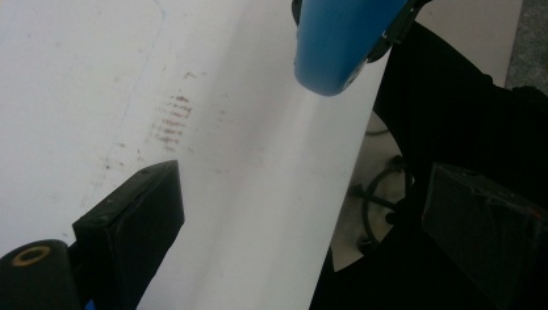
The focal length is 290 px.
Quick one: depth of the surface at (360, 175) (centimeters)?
Around 101.0 centimeters.
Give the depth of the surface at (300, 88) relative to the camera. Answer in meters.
It's 0.382 meters away.
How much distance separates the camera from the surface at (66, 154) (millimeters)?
The camera is 353 millimeters from the surface at (66, 154).
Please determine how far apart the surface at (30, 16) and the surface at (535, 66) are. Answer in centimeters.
Approximately 153.5 centimeters.
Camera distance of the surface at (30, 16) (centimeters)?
Close to 36.7 centimeters.
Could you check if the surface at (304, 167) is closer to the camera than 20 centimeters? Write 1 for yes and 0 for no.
0
